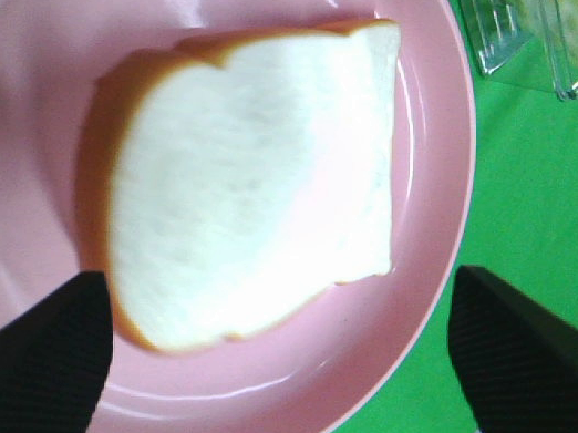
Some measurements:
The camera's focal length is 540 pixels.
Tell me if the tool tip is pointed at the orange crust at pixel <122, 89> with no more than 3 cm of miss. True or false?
false
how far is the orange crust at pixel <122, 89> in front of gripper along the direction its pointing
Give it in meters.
approx. 0.060 m
